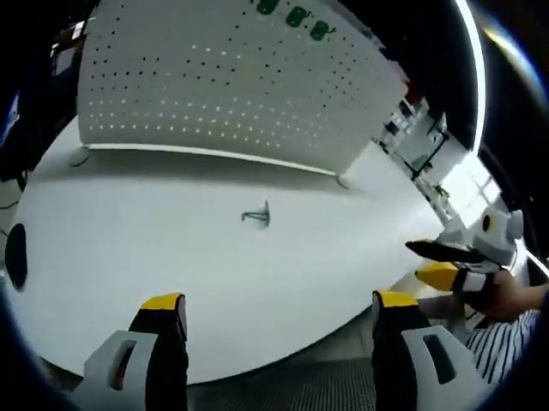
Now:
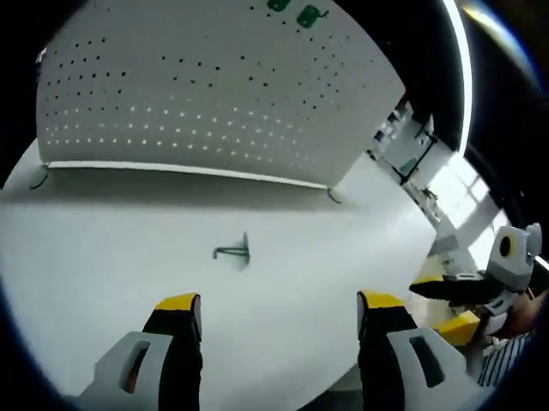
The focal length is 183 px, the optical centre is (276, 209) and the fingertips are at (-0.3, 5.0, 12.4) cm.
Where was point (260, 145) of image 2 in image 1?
[272, 133]
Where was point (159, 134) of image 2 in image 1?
[184, 122]
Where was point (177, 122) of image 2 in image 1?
[200, 112]
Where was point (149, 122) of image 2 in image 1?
[176, 113]
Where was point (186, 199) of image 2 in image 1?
[212, 175]
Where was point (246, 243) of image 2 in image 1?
[267, 210]
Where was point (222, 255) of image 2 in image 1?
[247, 218]
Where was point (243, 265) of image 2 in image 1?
[264, 230]
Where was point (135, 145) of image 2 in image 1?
[164, 131]
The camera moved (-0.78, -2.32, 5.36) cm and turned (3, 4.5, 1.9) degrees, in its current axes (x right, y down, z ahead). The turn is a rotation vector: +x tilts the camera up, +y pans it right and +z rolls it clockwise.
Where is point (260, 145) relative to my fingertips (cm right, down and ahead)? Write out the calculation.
Same point in image 1: (272, 133)
Lens distortion: small
Corrected for the turn = (272, 133) rotated by (-3, -4.5, -1.9) degrees = (255, 144)
Parallax in x = 255 - 260 = -5 px, too small to triangulate
Estimated depth ≈ 30.7 cm
Right of the camera ≈ -2.9 cm
Down from the camera ≈ -11.4 cm
Offset = (right, down, depth) - fingertips = (-2.9, -11.4, 30.7) - (-0.3, 5.0, 12.4) = (-2.6, -16.4, 18.3) cm
If I closed now, would that point be between the fingertips? no
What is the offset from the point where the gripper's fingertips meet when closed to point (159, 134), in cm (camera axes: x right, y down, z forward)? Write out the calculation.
Same point in image 1: (184, 122)
Lens distortion: too large to triangulate
Estimated depth ≈ 21.2 cm
Right of the camera ≈ -17.4 cm
Down from the camera ≈ -11.1 cm
Offset = (right, down, depth) - fingertips = (-17.4, -11.1, 21.2) - (-0.3, 5.0, 12.4) = (-17.1, -16.1, 8.8) cm
If I closed now, would that point be between the fingertips? no
